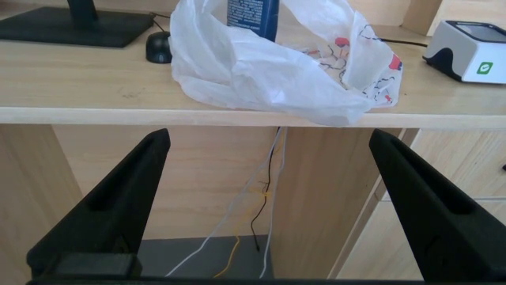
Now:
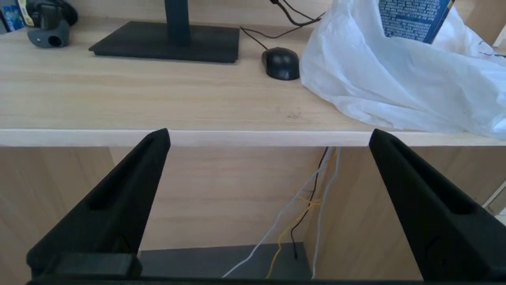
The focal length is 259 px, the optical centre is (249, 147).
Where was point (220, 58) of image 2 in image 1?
[108, 42]
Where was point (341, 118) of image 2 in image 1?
[181, 98]
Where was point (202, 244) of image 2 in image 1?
[164, 234]
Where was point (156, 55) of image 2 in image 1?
[44, 38]
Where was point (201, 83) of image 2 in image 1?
[67, 65]
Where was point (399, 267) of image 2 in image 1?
[322, 257]
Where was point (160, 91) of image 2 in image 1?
[13, 71]
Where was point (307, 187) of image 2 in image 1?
[260, 178]
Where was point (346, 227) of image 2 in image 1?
[291, 218]
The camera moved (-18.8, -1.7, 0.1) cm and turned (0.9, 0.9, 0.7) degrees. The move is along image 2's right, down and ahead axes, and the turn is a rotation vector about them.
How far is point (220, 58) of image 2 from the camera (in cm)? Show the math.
Match in image 1: (108, 42)
Lens distortion: small
Without the rotation = (108, 42) rotated by (-0.9, -0.9, -0.7) degrees = (102, 48)
Parallax in x = 102 - 220 = -118 px
Pixels from centre = 102 - 249 = -147 px
Depth = (focal length * move right - pixels from centre * move ahead) / parallax = (259 * (-18.8) - (-147) * 0.1) / (-118) = (-4869.2 - (-14.7)) / (-118) = -4854.5 / (-118) = 41.1 cm
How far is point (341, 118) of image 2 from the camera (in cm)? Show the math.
Match in image 1: (181, 98)
Lens distortion: small
Without the rotation = (181, 98) rotated by (-0.9, -0.9, -0.7) degrees = (176, 103)
Parallax in x = 176 - 341 = -165 px
Pixels from centre = 176 - 249 = -73 px
Depth = (focal length * move right - pixels from centre * move ahead) / parallax = (259 * (-18.8) - (-73) * 0.1) / (-165) = (-4869.2 - (-7.3)) / (-165) = -4861.9 / (-165) = 29.5 cm
